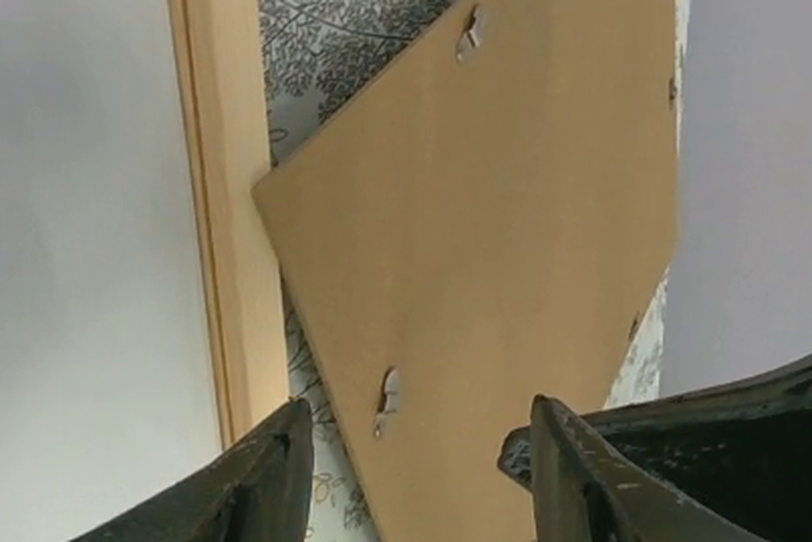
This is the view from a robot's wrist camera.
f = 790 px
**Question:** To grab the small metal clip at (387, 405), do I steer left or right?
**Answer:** Left for the small metal clip at (387, 405).

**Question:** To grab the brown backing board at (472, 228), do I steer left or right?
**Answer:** Right for the brown backing board at (472, 228).

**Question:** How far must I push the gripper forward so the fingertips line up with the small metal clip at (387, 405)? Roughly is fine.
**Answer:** Estimated 7 centimeters.

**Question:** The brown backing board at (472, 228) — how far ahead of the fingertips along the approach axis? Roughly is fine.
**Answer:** 14 centimeters.

